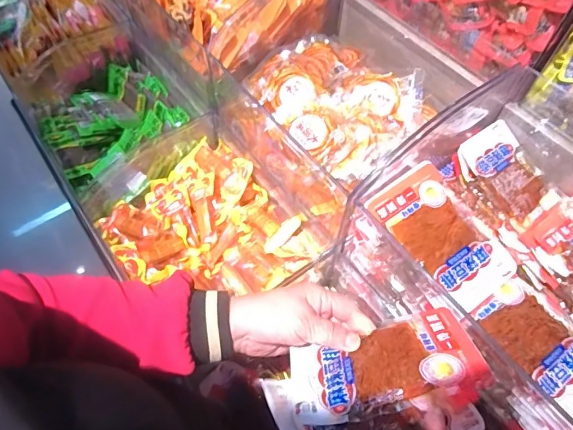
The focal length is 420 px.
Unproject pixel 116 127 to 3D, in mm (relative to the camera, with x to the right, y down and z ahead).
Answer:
(-327, -168, 795)

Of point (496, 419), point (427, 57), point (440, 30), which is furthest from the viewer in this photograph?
point (427, 57)

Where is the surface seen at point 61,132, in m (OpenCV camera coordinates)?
(-0.439, -0.160, 0.807)

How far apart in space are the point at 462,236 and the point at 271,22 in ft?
1.395

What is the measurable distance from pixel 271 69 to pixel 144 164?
0.950 ft

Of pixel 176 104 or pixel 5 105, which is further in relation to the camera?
pixel 5 105

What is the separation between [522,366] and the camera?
39.3 centimetres

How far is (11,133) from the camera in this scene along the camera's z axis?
1.995 meters

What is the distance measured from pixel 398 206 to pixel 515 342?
17.2 cm

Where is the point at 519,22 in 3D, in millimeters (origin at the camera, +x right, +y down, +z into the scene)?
(261, -215, 473)

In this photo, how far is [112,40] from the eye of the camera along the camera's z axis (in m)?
0.821

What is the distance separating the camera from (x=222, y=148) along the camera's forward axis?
2.326 ft

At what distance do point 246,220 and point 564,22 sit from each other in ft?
1.494

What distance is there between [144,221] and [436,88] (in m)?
0.479

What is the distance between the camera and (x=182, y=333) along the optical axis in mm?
346

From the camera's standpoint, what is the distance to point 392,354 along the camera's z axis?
0.338 m

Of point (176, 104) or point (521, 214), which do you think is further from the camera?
point (176, 104)

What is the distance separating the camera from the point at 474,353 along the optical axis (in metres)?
0.319

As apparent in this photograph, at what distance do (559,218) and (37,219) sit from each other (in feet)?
7.147

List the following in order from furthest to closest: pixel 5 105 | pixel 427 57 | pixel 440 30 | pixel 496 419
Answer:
pixel 5 105
pixel 427 57
pixel 440 30
pixel 496 419

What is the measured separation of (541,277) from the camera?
486 mm

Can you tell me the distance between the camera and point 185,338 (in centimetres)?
34.7

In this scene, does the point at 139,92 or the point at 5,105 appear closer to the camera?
the point at 139,92
